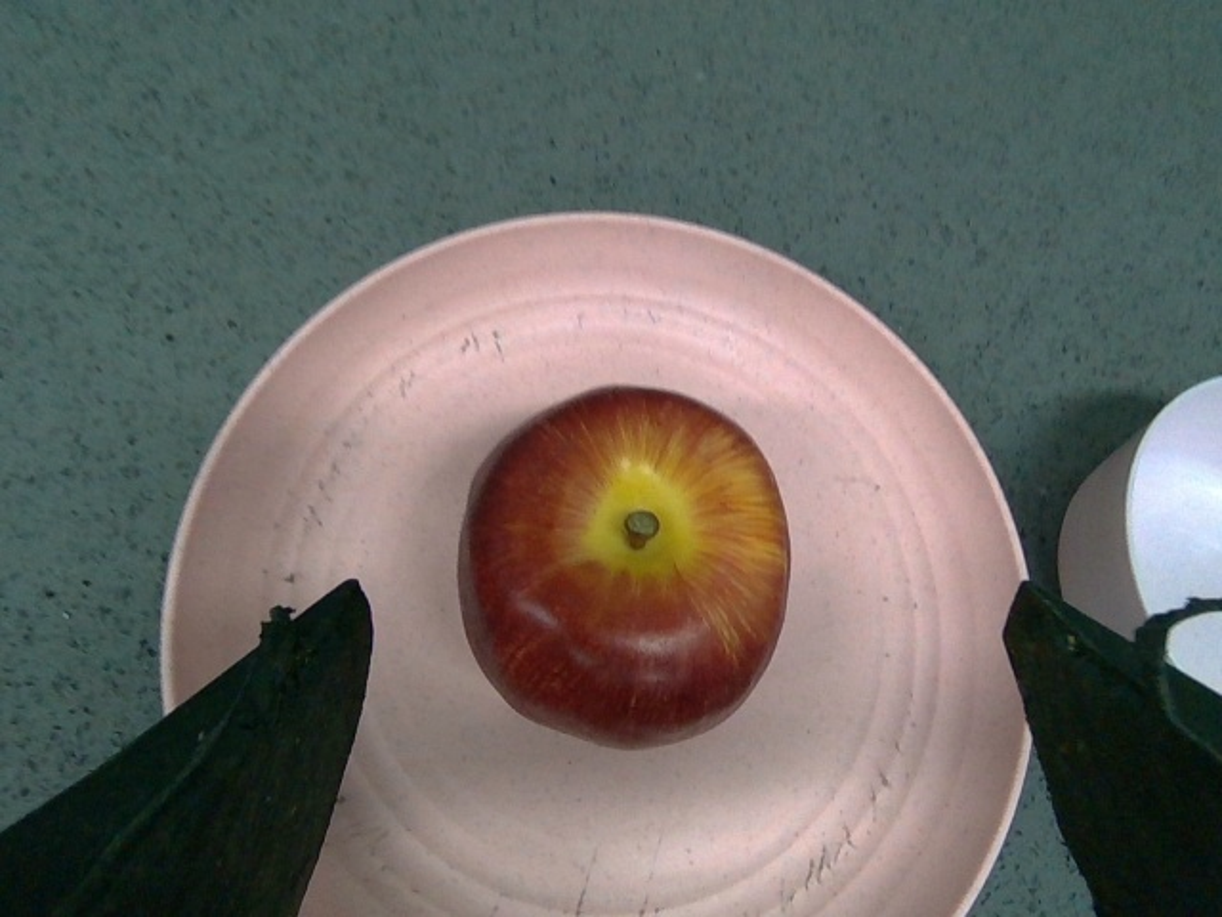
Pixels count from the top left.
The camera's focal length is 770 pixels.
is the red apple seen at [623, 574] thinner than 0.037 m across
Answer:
No
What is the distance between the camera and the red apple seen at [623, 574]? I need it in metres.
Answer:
0.148
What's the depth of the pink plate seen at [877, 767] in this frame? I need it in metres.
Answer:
0.210
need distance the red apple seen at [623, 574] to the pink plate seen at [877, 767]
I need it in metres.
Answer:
0.113
